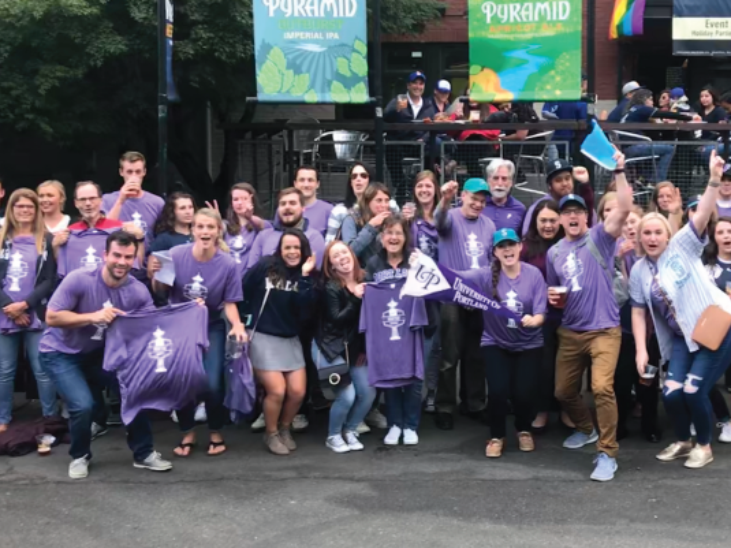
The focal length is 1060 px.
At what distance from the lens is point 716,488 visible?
644cm

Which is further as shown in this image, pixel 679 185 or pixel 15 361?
pixel 679 185

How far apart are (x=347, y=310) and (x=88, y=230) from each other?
192 cm

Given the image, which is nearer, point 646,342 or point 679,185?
point 646,342

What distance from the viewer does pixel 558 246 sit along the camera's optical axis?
7.21m

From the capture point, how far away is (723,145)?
37.3 ft

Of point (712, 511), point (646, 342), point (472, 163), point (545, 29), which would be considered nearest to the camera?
point (712, 511)

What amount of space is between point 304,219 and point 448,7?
11.0 meters

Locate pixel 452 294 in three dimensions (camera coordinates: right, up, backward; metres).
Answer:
(0.59, -0.14, -7.09)

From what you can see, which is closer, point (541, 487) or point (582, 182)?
point (541, 487)

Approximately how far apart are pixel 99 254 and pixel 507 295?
2852 mm

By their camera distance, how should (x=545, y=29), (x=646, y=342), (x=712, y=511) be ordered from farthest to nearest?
(x=545, y=29) > (x=646, y=342) > (x=712, y=511)

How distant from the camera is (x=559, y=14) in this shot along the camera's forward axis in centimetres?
950

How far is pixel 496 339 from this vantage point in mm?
7102

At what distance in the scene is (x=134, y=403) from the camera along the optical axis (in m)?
6.73

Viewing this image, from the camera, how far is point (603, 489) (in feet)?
21.3

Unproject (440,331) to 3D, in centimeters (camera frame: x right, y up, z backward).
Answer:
(57, -44, -800)

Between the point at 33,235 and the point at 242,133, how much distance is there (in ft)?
15.3

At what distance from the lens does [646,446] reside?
290 inches

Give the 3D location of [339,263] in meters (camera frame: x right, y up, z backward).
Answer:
(-0.18, 0.08, -7.35)

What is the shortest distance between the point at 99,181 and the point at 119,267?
9070 millimetres

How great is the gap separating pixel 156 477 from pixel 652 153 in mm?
6820

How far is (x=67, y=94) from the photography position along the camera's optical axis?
12201 mm
